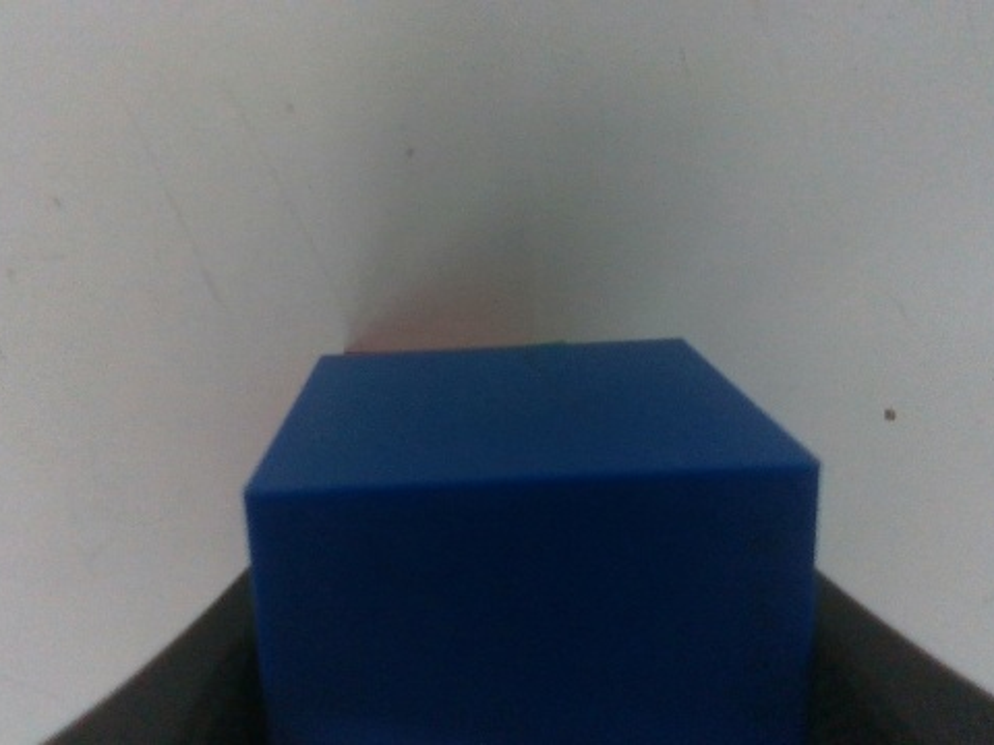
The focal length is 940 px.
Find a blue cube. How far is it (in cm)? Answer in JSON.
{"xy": [535, 505], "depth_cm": 9.7}
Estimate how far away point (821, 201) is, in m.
0.240
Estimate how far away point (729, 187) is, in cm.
23.6
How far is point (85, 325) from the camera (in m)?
0.216
